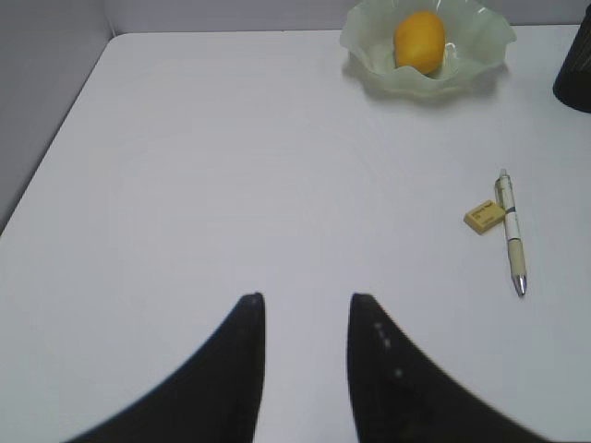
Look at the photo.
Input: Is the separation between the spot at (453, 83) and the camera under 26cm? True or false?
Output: false
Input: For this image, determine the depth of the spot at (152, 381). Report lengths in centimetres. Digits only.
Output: 34.7
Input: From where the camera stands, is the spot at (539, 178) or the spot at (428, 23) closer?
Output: spot at (539, 178)
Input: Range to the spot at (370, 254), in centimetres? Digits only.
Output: 41.5
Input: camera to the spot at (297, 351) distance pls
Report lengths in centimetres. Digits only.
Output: 35.8
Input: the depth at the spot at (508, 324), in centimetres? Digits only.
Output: 36.7
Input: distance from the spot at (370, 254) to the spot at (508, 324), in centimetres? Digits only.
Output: 12.3
